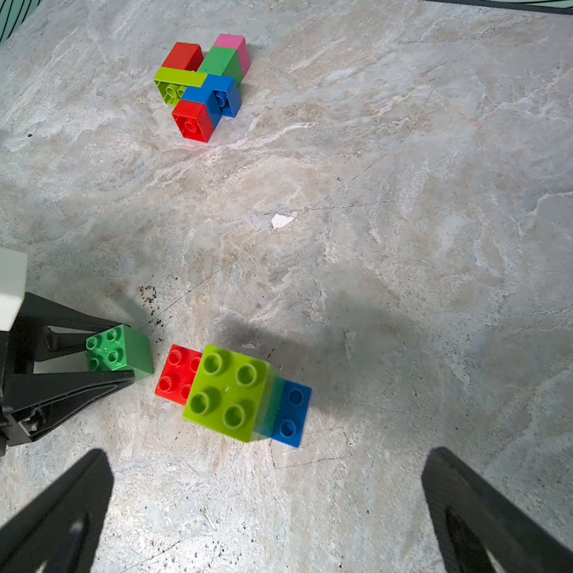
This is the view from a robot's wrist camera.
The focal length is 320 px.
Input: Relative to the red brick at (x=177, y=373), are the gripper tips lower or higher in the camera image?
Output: Lower.
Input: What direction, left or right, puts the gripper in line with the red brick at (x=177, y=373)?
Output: Left.
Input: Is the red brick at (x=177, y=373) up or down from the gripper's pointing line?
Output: Down.
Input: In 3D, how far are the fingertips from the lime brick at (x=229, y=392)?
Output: 1.9 in.
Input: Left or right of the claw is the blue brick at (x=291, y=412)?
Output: Right.
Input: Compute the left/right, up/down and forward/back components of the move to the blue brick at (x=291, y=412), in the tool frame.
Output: Right by 0.7 in; down by 2.3 in; forward by 2.9 in.
